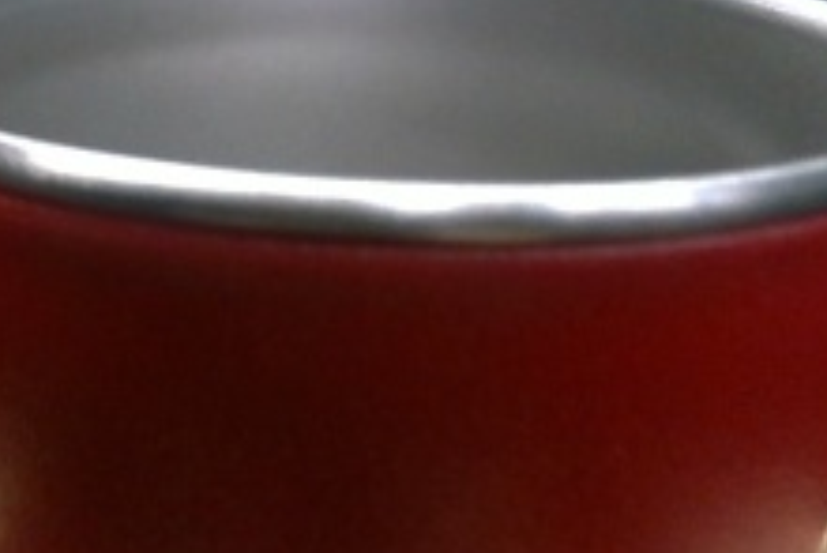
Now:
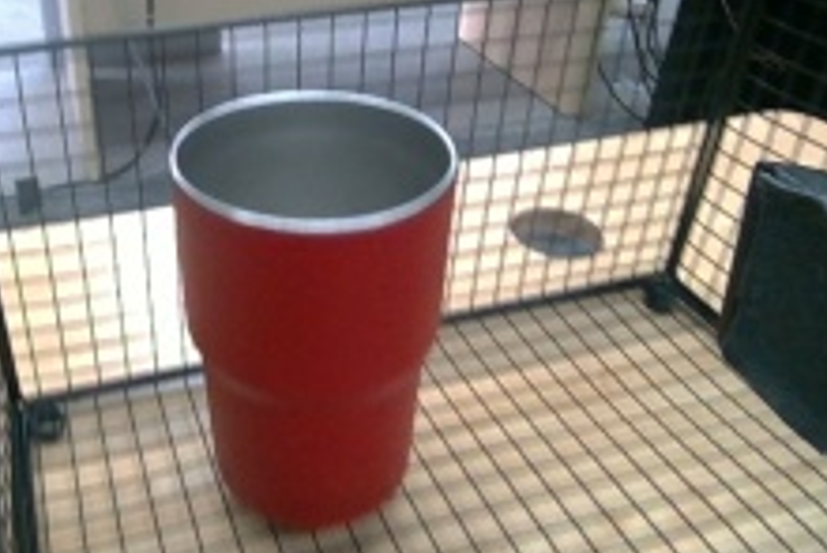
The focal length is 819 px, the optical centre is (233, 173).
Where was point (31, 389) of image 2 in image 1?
out of view
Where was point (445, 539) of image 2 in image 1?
out of view
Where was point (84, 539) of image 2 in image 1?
out of view
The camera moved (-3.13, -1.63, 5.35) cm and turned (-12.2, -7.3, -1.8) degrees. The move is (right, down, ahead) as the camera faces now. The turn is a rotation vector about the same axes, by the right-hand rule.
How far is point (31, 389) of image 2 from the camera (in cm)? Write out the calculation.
Match in image 1: out of view, so can't triangulate
Depth by eye: about 35.4 cm
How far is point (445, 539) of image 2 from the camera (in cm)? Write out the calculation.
Match in image 1: out of view, so can't triangulate
Depth by eye: about 28.8 cm
